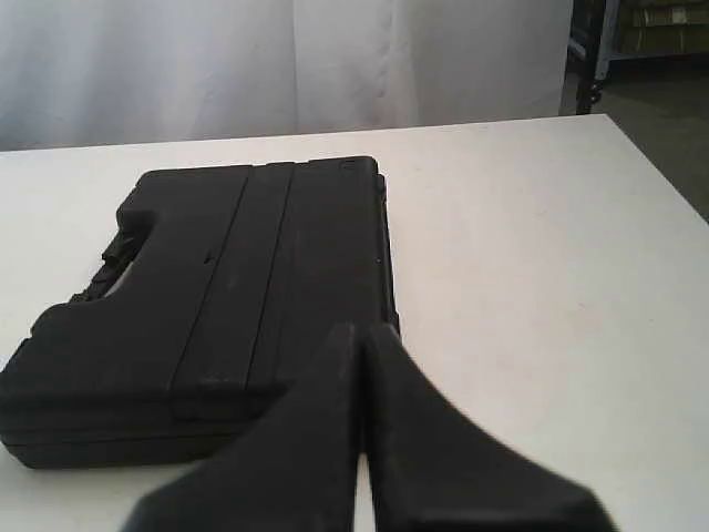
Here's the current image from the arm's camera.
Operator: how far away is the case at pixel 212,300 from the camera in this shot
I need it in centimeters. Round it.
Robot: 34 centimeters.
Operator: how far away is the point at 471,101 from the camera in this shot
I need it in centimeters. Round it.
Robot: 76 centimeters.
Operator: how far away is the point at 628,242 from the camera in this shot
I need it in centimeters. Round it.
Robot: 44 centimeters.
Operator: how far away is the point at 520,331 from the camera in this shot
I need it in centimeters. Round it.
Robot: 37 centimeters.
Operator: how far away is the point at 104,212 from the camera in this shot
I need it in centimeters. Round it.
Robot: 55 centimeters.
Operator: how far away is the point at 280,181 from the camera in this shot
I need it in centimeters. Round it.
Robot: 46 centimeters.
